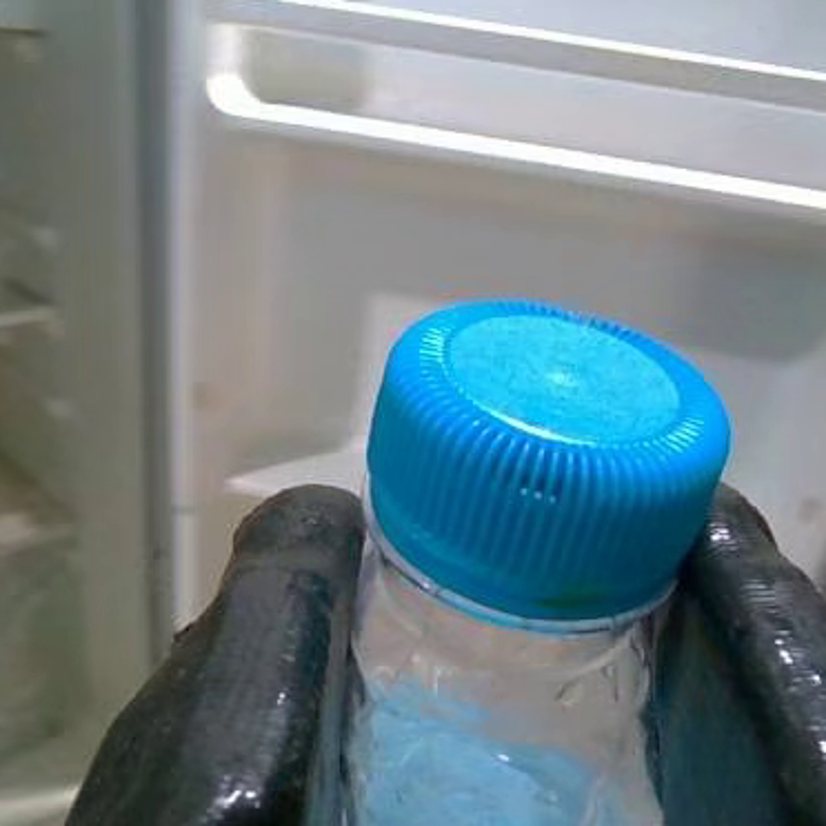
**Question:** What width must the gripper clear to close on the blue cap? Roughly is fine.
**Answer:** 29mm

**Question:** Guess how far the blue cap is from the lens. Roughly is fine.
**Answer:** 69mm

